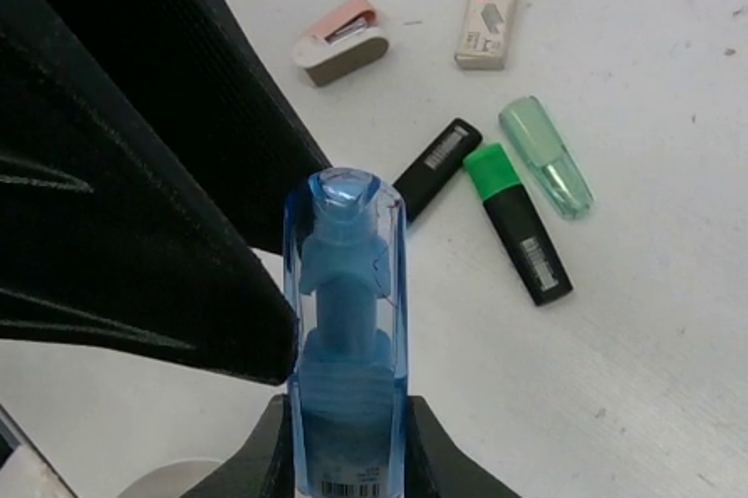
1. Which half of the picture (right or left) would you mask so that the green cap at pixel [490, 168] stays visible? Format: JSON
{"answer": "left"}
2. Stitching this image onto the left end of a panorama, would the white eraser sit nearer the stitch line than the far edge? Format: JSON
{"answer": "yes"}
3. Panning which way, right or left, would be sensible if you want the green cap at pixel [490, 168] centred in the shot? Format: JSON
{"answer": "right"}
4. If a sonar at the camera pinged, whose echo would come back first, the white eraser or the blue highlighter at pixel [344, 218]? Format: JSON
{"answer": "the blue highlighter"}
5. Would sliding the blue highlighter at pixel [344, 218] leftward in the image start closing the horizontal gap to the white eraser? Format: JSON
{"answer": "no"}
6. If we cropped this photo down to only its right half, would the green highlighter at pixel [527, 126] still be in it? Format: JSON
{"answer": "yes"}
